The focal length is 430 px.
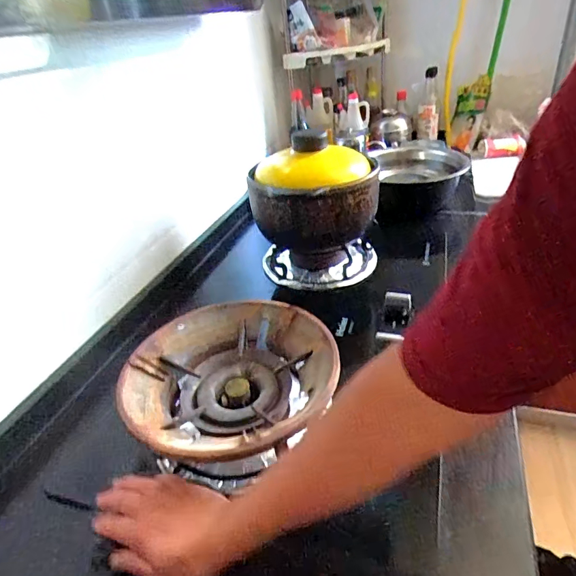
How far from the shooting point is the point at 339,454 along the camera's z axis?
33.3 cm

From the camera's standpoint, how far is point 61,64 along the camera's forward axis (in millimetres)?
728

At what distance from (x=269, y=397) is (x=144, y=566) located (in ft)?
0.676

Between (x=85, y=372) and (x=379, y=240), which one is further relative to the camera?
(x=379, y=240)

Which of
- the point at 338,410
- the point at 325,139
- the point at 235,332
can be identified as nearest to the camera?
the point at 338,410

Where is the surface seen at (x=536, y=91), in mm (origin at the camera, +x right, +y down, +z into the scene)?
(778, -616, 1341)

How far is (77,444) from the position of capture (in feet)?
1.890

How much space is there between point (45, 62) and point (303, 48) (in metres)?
0.804

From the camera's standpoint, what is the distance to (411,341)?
267 mm

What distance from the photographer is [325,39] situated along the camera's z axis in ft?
4.042

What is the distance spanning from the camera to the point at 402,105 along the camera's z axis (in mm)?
1377

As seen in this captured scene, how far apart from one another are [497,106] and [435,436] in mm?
1328

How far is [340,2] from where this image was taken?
1.233m

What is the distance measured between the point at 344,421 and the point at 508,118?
1336 millimetres

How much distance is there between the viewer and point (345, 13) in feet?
4.131

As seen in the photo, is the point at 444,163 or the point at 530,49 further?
the point at 530,49

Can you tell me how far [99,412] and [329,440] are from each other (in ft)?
1.365

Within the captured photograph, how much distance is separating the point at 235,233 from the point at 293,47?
0.651 meters

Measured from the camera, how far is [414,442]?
29.6 centimetres

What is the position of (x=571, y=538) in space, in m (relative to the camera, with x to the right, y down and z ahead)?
(0.618, 0.547, 0.932)

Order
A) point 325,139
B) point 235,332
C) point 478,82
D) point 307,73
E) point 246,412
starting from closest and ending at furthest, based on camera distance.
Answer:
point 246,412
point 235,332
point 325,139
point 307,73
point 478,82

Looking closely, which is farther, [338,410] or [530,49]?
[530,49]

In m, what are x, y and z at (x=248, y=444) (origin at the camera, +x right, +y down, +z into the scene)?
(-0.037, 0.147, 0.400)
